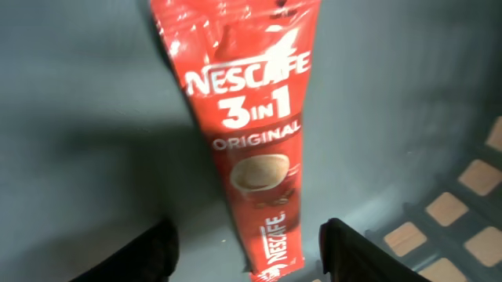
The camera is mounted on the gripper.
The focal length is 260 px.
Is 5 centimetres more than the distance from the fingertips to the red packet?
no
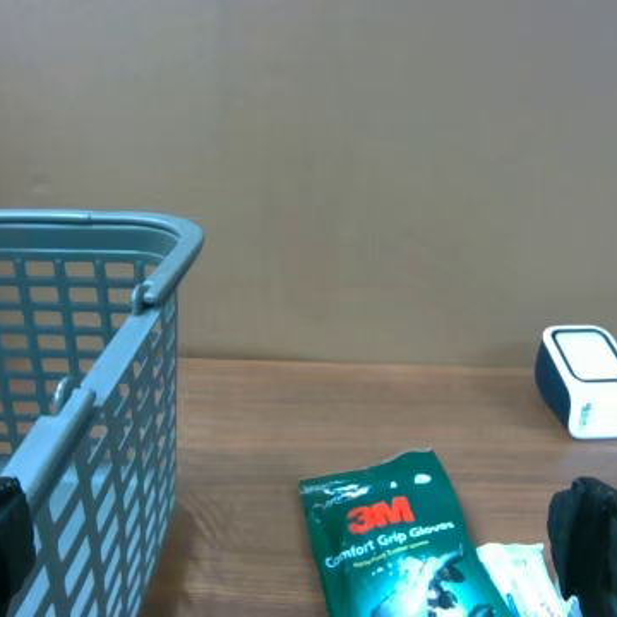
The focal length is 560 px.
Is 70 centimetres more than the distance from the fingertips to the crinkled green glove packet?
yes
